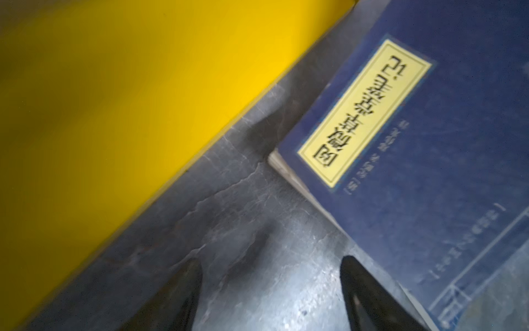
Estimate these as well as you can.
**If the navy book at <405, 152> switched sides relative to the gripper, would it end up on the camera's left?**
Yes

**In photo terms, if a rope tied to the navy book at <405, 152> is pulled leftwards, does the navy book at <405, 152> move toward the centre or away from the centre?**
Toward the centre

